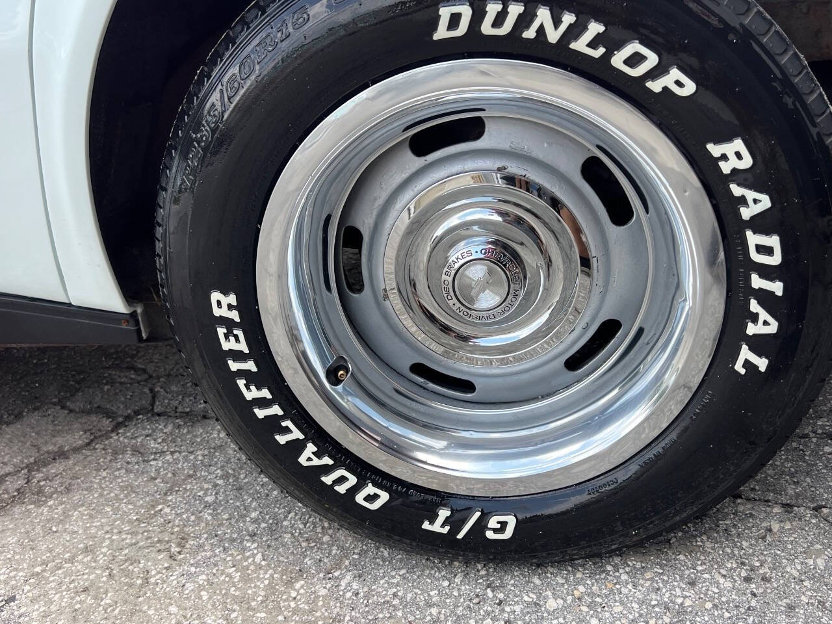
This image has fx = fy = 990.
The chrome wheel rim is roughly 0.41 meters across.
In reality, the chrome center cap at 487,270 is 0.18 meters wide.
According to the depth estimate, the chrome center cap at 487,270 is 0.87 meters from the camera.
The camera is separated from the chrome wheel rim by 0.86 meters.
